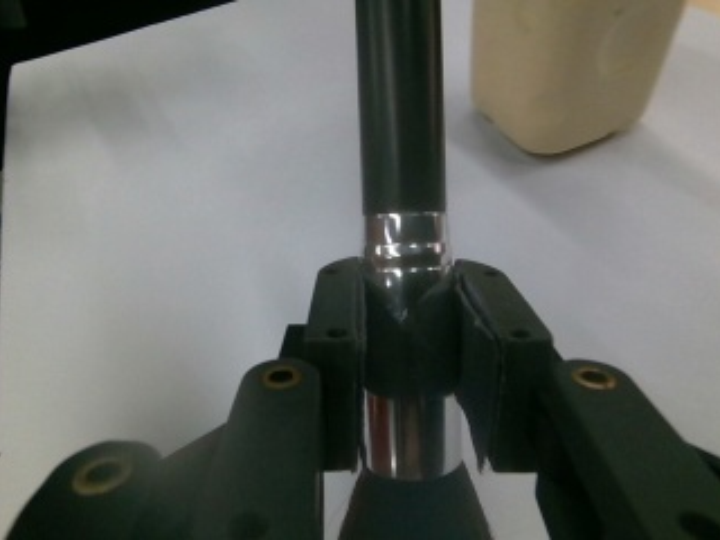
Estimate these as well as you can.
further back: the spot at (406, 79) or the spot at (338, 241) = The spot at (338, 241)
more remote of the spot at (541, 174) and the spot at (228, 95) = The spot at (228, 95)
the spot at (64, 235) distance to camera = 11.2 in
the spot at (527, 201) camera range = 9.9 in
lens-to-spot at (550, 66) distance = 8.9 in
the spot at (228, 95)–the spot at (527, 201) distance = 9.2 in
